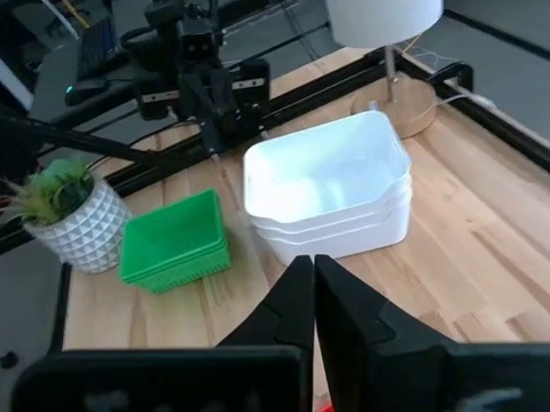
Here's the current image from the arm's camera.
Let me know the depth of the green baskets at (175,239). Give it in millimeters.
604mm
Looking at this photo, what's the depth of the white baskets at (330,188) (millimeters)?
559mm
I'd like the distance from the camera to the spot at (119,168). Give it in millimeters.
804mm
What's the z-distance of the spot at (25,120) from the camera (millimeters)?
615mm
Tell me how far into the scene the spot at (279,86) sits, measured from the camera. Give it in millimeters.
857mm
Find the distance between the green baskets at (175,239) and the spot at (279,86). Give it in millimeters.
450mm
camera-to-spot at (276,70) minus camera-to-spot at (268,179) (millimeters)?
2172mm
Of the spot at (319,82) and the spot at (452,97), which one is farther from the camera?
The spot at (319,82)
